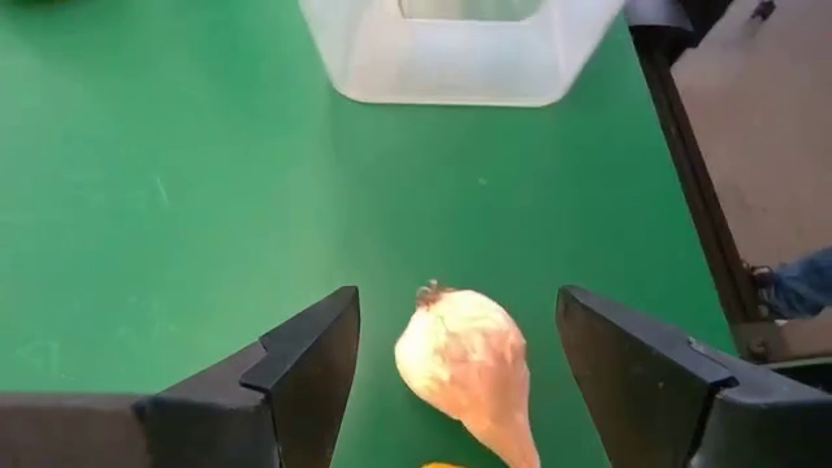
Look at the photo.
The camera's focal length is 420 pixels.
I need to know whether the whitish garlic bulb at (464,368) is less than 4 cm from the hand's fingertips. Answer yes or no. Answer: yes
